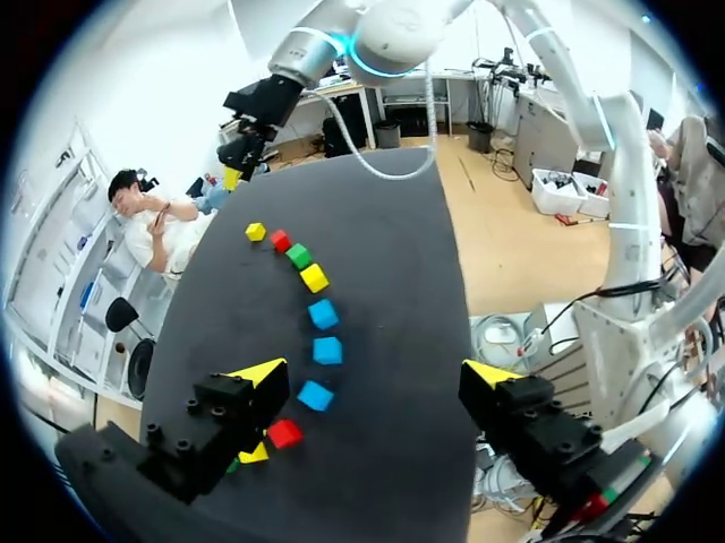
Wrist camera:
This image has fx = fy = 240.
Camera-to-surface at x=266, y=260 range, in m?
About 0.465 metres

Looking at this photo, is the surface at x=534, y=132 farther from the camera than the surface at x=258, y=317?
Yes

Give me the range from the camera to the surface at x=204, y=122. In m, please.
About 1.696 metres

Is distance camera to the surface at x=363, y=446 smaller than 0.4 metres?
Yes

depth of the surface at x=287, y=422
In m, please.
About 0.261 metres

